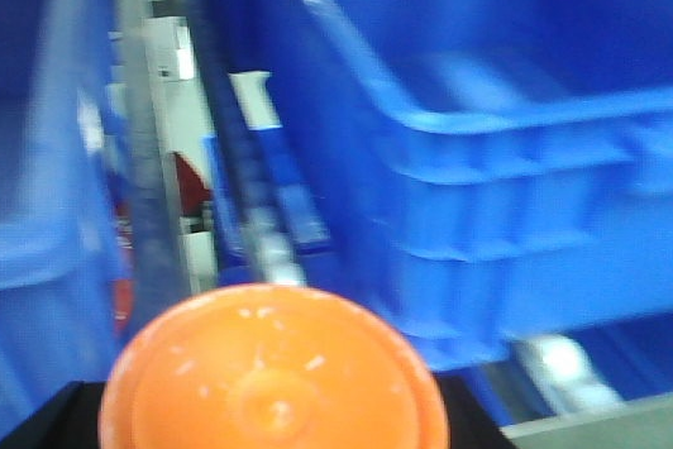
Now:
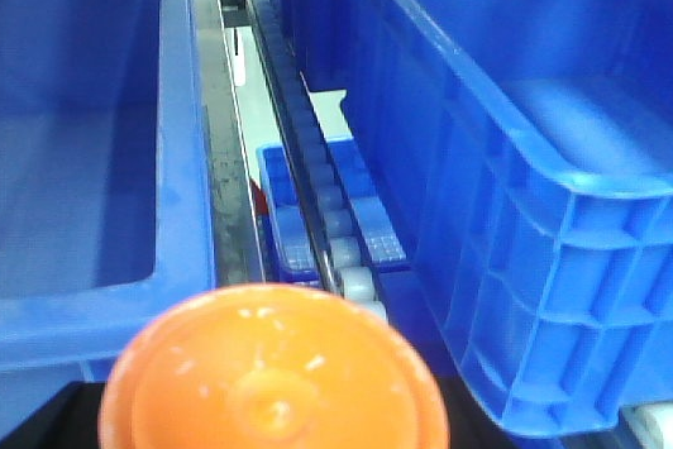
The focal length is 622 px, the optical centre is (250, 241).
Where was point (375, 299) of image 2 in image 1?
[294, 261]
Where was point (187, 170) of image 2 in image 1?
[63, 126]
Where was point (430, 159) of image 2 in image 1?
[327, 123]
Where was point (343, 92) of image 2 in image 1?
[267, 73]
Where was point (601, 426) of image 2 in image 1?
[490, 357]
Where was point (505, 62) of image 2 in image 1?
[415, 37]
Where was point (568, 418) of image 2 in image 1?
[462, 351]
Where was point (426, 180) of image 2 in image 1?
[327, 143]
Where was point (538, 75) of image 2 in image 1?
[448, 48]
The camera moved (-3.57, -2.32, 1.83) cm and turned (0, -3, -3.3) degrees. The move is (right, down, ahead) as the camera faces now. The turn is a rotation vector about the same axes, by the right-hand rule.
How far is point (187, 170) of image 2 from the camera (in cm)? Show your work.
In image 1: (63, 126)
Lens distortion: small
With the camera's turn undone = (63, 126) rotated by (0, 3, 3.3) degrees = (105, 118)
Shift in x = 105 − 187 = -82 px
Pixels from centre = 105 − 250 = -145 px
Depth = (focal length × move right − pixels from centre × move ahead) ÷ shift = (622 × (-3.57) − (-145) × 1.83) ÷ (-82) = (-2220.54 − (-265.35)) ÷ (-82) = -1955.19 ÷ (-82) = 23.8 cm
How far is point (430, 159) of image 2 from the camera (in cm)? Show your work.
In image 1: (327, 123)
Lens distortion: small
With the camera's turn undone = (327, 123) rotated by (0, 3, 3.3) degrees = (367, 128)
Shift in x = 367 − 430 = -63 px
Pixels from centre = 367 − 250 = 117 px
Depth = (focal length × move right − pixels from centre × move ahead) ÷ shift = (622 × (-3.57) − 117 × 1.83) ÷ (-63) = (-2220.54 − 214.11) ÷ (-63) = -2434.65 ÷ (-63) = 38.6 cm
